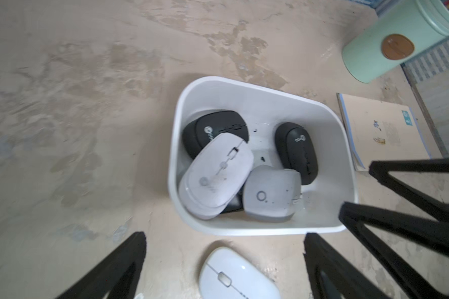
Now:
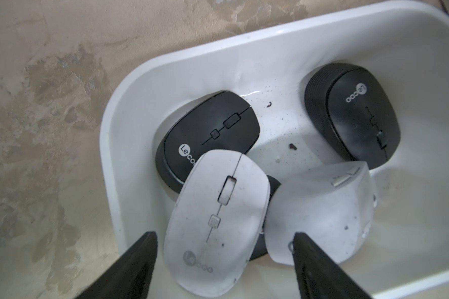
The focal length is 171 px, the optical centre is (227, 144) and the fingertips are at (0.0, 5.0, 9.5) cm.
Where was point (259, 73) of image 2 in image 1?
[255, 111]
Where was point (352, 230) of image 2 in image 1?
[289, 194]
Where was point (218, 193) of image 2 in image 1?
[228, 153]
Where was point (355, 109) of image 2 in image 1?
[298, 146]
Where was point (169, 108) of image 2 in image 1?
[201, 107]
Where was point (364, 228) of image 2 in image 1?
[295, 197]
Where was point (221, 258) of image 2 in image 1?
[222, 186]
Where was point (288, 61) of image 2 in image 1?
[271, 111]
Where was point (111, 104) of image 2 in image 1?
[188, 88]
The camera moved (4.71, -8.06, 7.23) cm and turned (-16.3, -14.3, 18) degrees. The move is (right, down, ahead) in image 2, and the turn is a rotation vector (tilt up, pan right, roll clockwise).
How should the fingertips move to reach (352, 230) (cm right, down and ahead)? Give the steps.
Match in image 1: (289, 194)
Lens distortion: small
Corrected for the turn = (289, 194) rotated by (16.3, 14.3, -18) degrees = (347, 117)
Disparity in y = 117 - 230 = -113 px
Pixels from centre = 117 - 144 = -27 px
Depth = (focal length * move down - pixels from centre * move ahead) / disparity = (171 * (-8.06) - (-27) * 7.23) / (-113) = (-1378.26 - (-195.21)) / (-113) = -1183.05 / (-113) = 10.5 cm
Right of the camera ≈ 7.8 cm
Down from the camera ≈ 5.0 cm
From the fingertips = (right, down, depth) - fingertips = (7.8, 5.0, 10.5) - (0.0, 5.0, 9.5) = (7.8, 0.0, 1.0) cm
Between the fingers? no
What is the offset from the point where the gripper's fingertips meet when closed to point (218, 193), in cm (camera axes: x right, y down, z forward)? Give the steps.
Match in image 1: (228, 153)
Lens distortion: small
Corrected for the turn = (228, 153) rotated by (16.3, 14.3, -18) degrees = (267, 96)
Disparity in y = 96 - 193 = -97 px
Pixels from centre = 96 - 144 = -48 px
Depth = (focal length * move down - pixels from centre * move ahead) / disparity = (171 * (-8.06) - (-48) * 7.23) / (-97) = (-1378.26 - (-347.04)) / (-97) = -1031.22 / (-97) = 10.6 cm
Right of the camera = (x - centre x) * depth / focal length = (218 - 227) * 10.6 / 171 = -0.6 cm
Down from the camera = (y - centre y) * depth / focal length = (193 - 144) * 10.6 / 171 = 3.0 cm
From the fingertips = (right, down, depth) - fingertips = (-0.6, 3.0, 10.6) - (0.0, 5.0, 9.5) = (-0.6, -2.0, 1.1) cm
Between the fingers? no
